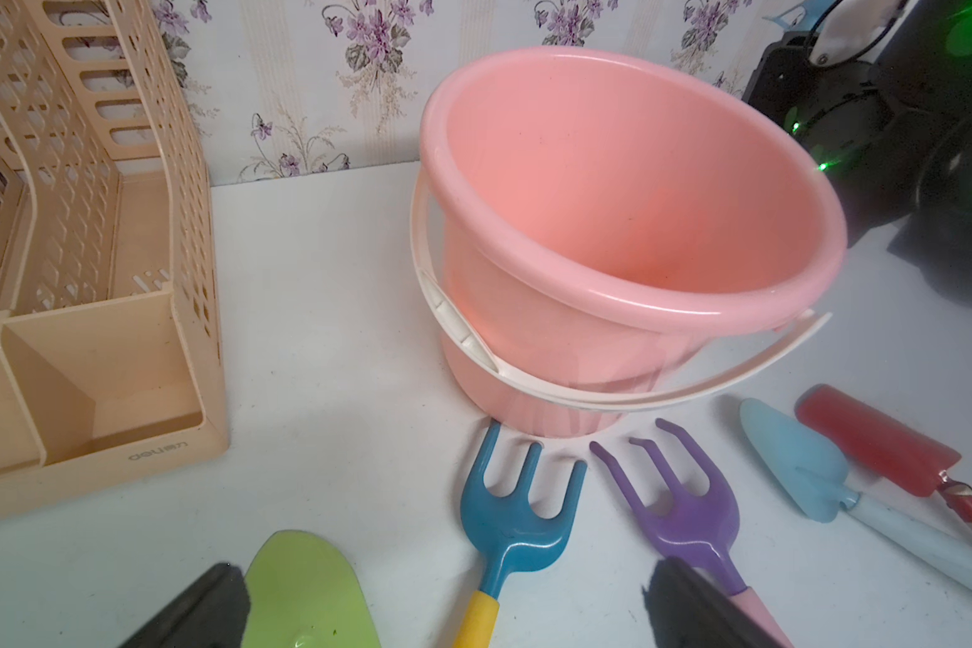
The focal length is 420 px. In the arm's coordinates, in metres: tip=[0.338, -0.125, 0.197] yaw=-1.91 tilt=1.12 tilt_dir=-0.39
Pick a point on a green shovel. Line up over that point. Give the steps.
Green shovel: at (306, 615)
Spot straight below the gripper: (415, 642)
Error right in the picture ≈ -0.063 m
Error up in the picture ≈ 0.012 m
Picture right, in the arm's axes = (cos(yaw), sin(yaw)) = (cos(-1.91), sin(-1.91)) = (-0.333, -0.943)
Picture up, in the arm's axes = (-sin(yaw), cos(yaw)) = (0.943, -0.333)
Move = error right × picture right + error up × picture up = -0.063 × (-0.333, -0.943) + 0.012 × (0.943, -0.333) = (0.032, 0.055) m
Target = tip + move = (0.338, -0.125) + (0.032, 0.055) = (0.370, -0.070) m
Distance to move = √(0.032² + 0.055²) = 0.064 m
Already lined up (within 0.02 m)? 0.064 ≥ 0.02, so no
